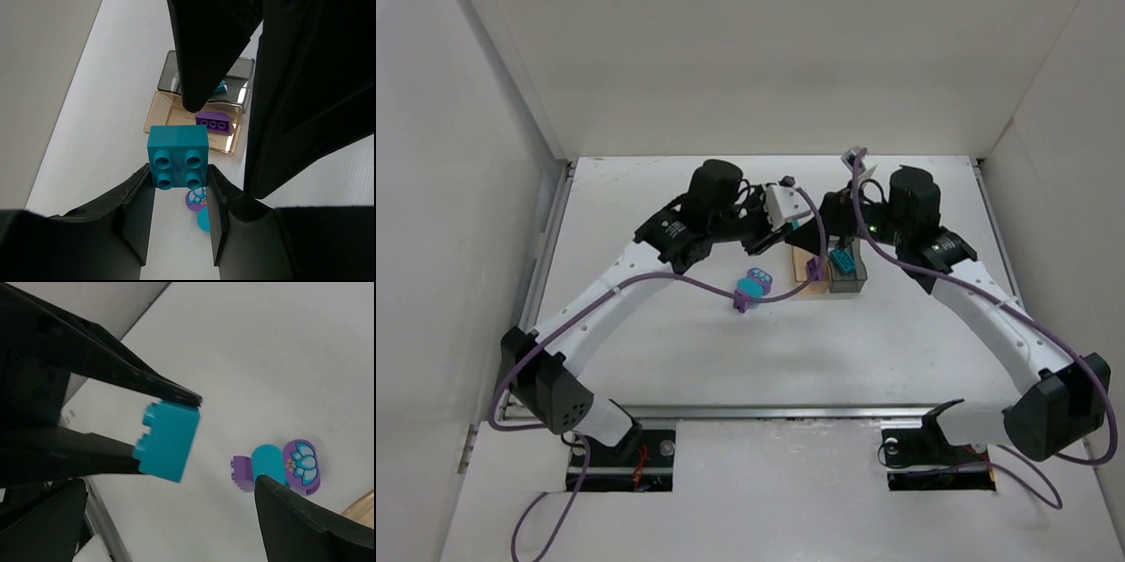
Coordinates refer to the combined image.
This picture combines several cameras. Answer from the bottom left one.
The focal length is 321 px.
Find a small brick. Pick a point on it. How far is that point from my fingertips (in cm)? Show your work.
Where the fingertips would meet: pixel (170, 482), depth ≈ 14.9 cm
Small brick: pixel (242, 472), depth ≈ 38.6 cm
Ahead = object depth - fingertip depth = 38.6 - 14.9 = 23.7 cm
Right of the fingertips ≈ 7.9 cm
Down from the fingertips ≈ 1.8 cm
Distance = sqrt(ahead^2 + right^2 + down^2) = sqrt(23.7^2 + 7.9^2 + 1.8^2) = 25.0 cm
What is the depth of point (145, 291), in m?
0.770
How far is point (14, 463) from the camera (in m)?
0.130
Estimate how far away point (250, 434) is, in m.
0.462
